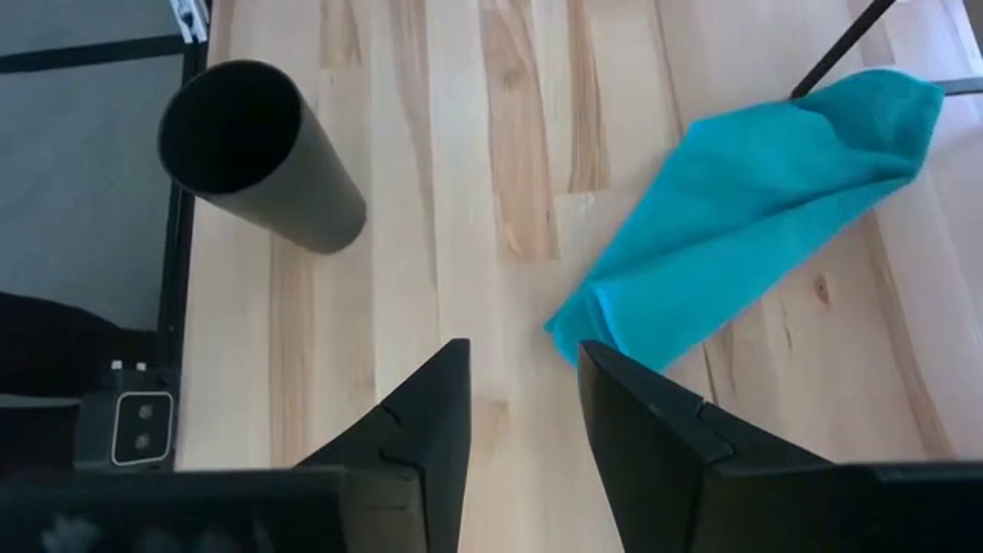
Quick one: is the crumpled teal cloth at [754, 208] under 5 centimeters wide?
no
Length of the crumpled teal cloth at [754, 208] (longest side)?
30.1 centimeters
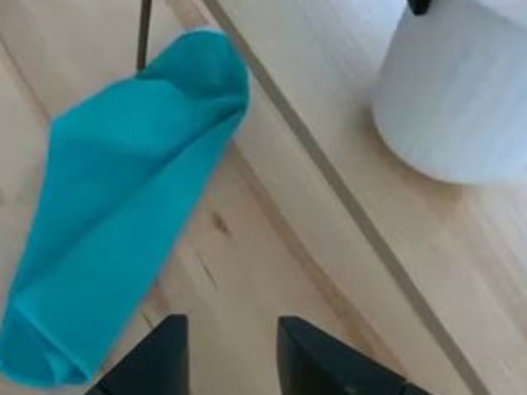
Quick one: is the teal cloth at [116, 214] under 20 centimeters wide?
yes
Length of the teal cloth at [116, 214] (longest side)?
29.7 centimeters
